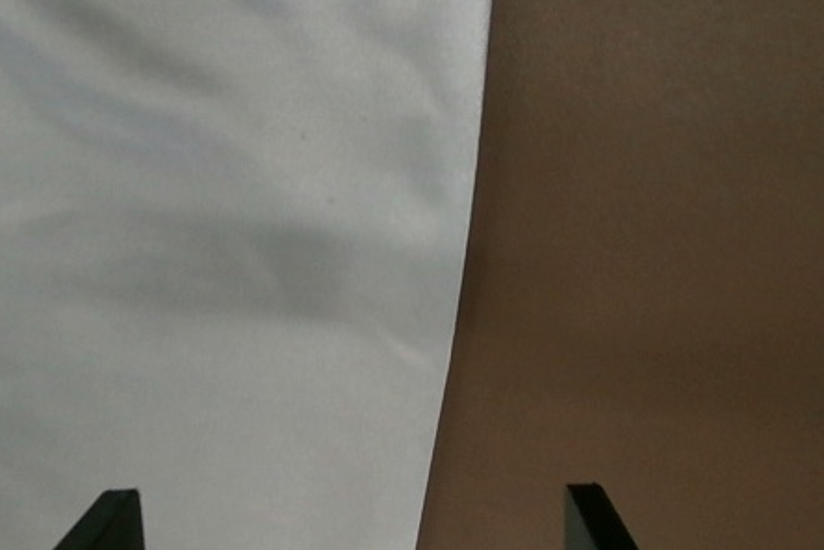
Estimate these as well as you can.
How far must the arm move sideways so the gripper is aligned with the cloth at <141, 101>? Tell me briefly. For the cloth at <141, 101>: 7.6 centimetres to the left.
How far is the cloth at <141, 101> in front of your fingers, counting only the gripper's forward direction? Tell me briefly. Looks like 9.0 centimetres.
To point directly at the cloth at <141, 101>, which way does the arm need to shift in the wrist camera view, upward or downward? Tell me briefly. Direction: up.
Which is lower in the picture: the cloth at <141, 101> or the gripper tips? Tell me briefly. In the picture, the gripper tips appear lower than the cloth at <141, 101>.
